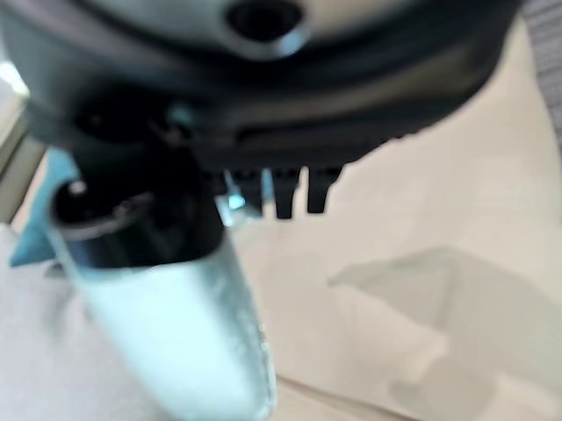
Q: For this image, is the spot at (197, 164) less than 170 mm away from the camera? Answer in JSON.
A: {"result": true}
Q: When you look at this photo, can you tell me which of the two, the spot at (512, 285) or the spot at (249, 213), is positioned farther away from the camera that took it? Answer in JSON.
A: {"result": "spot at (512, 285)"}
Q: Roughly how far is the spot at (211, 198) from the spot at (512, 285) in the actual scene, in mm? Answer in JSON.
A: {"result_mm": 290}
Q: Would you say the spot at (211, 198) or the spot at (376, 372) is farther from the camera? Answer in JSON.
A: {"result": "spot at (376, 372)"}
